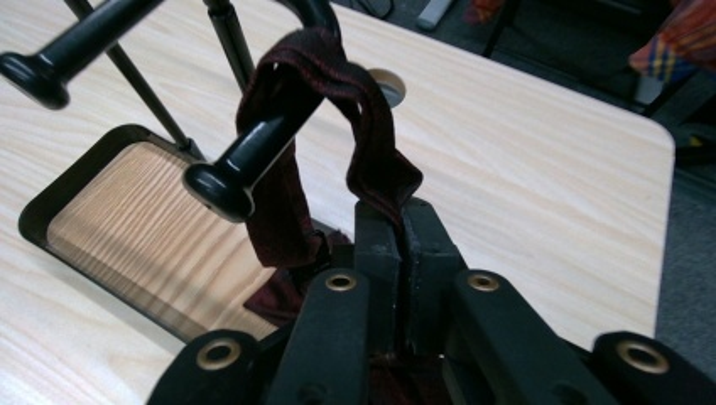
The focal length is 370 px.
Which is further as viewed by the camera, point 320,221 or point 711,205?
point 711,205

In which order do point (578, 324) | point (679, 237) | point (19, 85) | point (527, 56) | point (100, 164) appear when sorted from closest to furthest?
point (19, 85), point (578, 324), point (100, 164), point (679, 237), point (527, 56)

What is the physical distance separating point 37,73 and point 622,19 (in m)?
1.041

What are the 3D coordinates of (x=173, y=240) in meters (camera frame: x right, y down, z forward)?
(-0.125, 0.026, 0.249)

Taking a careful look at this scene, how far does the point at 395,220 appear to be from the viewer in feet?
0.309

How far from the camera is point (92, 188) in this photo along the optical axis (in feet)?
0.861

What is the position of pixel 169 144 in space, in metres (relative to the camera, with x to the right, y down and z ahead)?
(-0.134, -0.041, 0.261)

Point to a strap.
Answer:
(384, 181)

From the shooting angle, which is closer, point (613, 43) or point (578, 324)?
point (578, 324)

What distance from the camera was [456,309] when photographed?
0.228 ft

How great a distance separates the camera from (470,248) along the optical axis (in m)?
0.263

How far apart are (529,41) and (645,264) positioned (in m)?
1.280

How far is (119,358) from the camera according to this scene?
8.75 inches

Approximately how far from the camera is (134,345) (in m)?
0.226

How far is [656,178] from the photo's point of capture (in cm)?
29.6

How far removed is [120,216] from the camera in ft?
0.835

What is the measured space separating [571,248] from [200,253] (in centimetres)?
26.2

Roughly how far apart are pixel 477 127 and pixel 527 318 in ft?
0.899
